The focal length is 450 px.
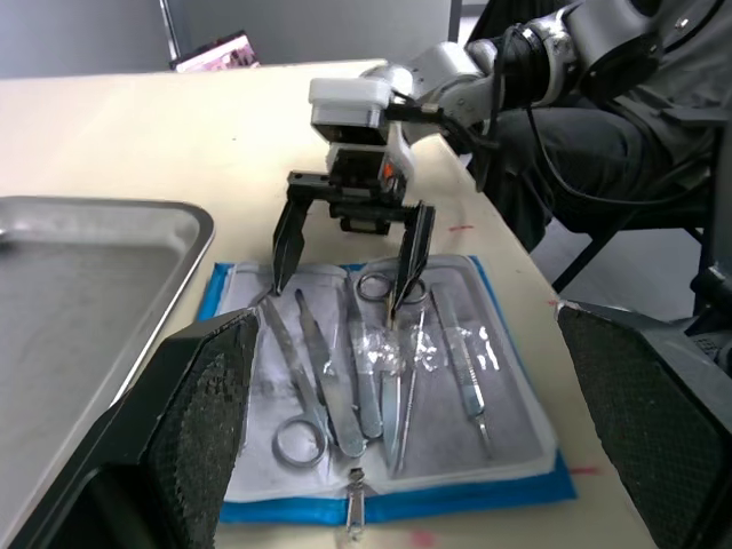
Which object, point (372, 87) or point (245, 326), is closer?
point (245, 326)

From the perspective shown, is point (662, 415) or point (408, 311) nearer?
point (662, 415)

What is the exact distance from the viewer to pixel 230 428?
8.0 centimetres

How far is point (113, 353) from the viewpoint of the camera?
0.26m

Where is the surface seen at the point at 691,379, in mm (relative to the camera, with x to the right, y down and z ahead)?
(46, 15, 63)

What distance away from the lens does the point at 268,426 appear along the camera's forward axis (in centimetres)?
21.5

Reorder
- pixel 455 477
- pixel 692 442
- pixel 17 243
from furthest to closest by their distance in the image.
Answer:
pixel 17 243
pixel 455 477
pixel 692 442

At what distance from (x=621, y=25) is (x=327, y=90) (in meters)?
0.21

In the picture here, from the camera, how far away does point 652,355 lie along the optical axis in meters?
0.07

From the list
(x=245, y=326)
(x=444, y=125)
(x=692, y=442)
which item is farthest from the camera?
(x=444, y=125)

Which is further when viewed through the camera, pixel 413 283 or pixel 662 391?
pixel 413 283

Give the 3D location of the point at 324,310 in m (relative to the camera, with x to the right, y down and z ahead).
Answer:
(-0.027, 0.022, 0.274)

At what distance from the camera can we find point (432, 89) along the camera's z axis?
1.086 feet

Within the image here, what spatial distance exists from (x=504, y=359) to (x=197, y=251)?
0.696ft

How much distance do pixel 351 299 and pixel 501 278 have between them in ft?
0.34

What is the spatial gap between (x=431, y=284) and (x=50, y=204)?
0.30 metres

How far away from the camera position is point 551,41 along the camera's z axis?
0.32m

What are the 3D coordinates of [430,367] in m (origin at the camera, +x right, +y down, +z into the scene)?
(0.033, 0.050, 0.242)

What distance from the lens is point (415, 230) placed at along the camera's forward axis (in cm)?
29.0

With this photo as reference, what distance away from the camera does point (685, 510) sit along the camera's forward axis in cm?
6.3

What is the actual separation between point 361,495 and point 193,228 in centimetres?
22.6

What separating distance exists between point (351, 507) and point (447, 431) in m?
0.06

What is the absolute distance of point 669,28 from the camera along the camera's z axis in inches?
12.09
